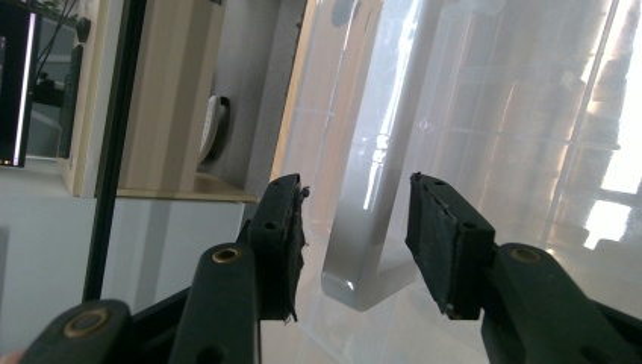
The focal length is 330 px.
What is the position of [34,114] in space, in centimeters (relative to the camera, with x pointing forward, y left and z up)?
(158.4, 139.3, 32.1)

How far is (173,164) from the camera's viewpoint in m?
1.309

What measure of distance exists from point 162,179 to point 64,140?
39.9cm

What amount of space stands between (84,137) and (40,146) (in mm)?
788

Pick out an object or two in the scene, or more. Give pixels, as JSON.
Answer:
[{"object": "lid handle", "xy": [362, 228]}]

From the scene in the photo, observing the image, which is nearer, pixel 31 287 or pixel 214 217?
pixel 31 287

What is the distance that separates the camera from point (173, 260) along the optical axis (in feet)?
4.441

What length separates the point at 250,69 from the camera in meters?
1.717

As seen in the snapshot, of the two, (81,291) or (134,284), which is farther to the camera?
(134,284)

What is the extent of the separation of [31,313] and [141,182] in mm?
541

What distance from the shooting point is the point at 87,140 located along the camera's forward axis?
1.102 metres

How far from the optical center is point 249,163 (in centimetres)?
165.1

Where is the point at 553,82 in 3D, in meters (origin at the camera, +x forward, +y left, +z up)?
(0.229, -0.164, 0.069)

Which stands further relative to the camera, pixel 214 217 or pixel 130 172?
pixel 214 217

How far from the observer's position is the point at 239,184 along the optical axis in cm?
169.6

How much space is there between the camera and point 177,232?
1344 mm

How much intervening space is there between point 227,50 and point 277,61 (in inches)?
21.20

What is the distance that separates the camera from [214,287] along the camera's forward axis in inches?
2.50
